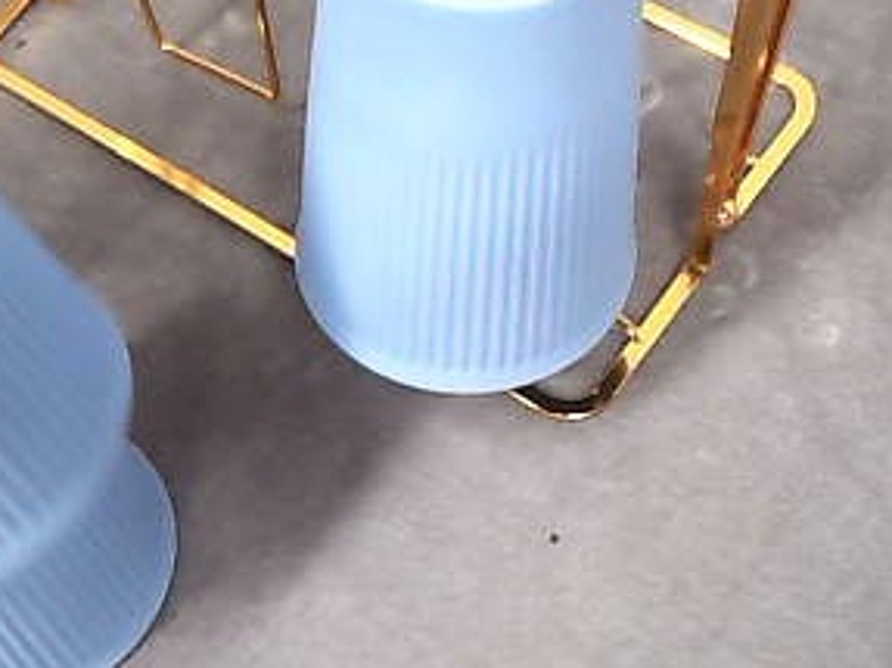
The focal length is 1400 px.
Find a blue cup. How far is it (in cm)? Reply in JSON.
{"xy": [467, 215], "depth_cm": 25.4}
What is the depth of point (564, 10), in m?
0.219
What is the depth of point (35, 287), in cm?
27.3
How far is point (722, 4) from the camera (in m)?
0.419
